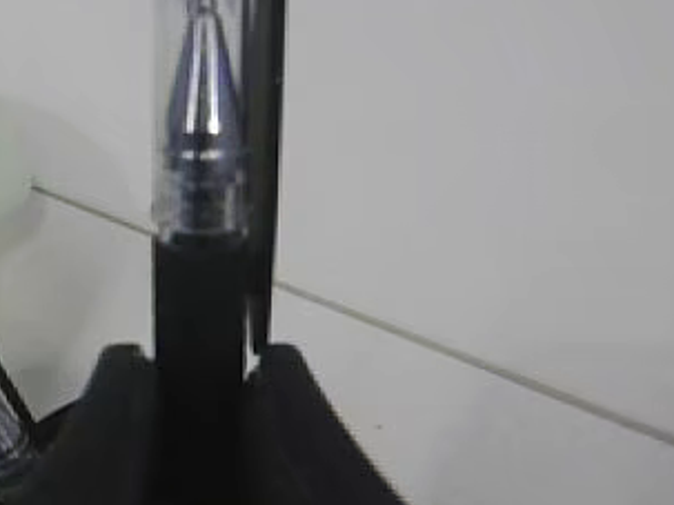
i need the depth for the surface at (472, 85)
Answer: about 0.482 m
How far off is the surface at (472, 85) from the surface at (666, 394)?
Answer: about 0.164 m
What depth does the camera see the surface at (401, 461) at?
Answer: about 0.351 m
What's the range from the camera to the surface at (159, 377)?
Answer: about 0.110 m
Tell me the distance between the camera and the surface at (92, 156).
Answer: about 0.431 m
What's the camera depth reading for the surface at (52, 319)?
Answer: about 0.375 m
